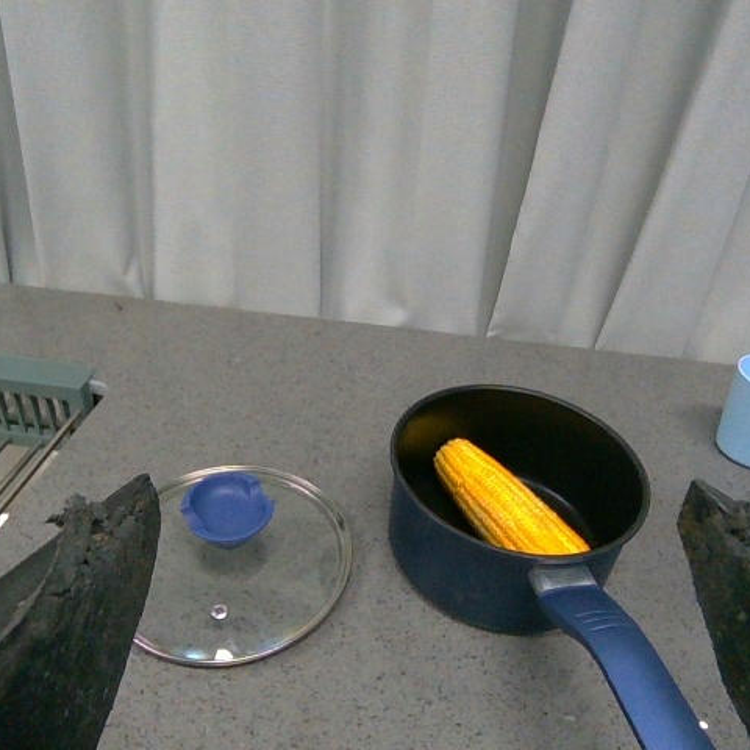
claw tip to the corn @ (499, 503) distance (centimetres):
32.1
the pot @ (578, 464) observed depth (centimetres):
46.6
the pot @ (578, 464) lateral displacement (centimetres; positive means right):
+15.6
